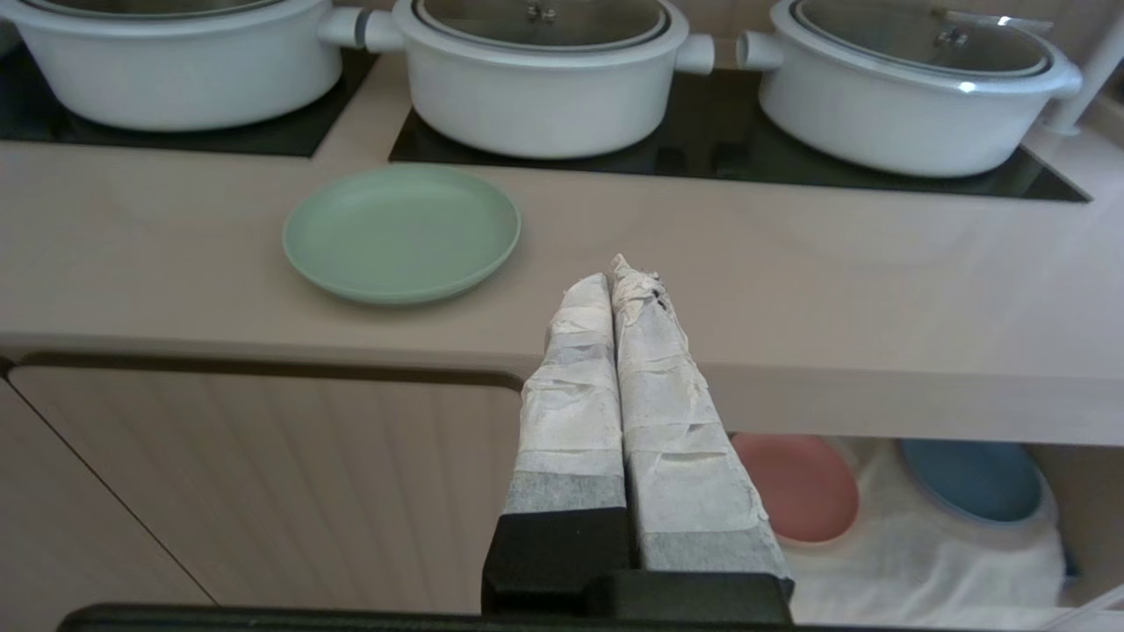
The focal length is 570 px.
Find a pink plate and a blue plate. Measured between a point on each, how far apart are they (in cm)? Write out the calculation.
Pink plate: at (797, 488), depth ~ 81.9 cm
Blue plate: at (970, 478), depth ~ 83.8 cm
Offset in the image plane ~ 26.8 cm
Depth offset = 83.8 - 81.9 = 1.9 cm
Distance = sqrt(offset in the image plane**2 + depth offset**2) = sqrt(26.8**2 + 1.9**2) = 26.9 cm
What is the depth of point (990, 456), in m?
0.859
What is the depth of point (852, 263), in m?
0.527
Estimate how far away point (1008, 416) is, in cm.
47.5
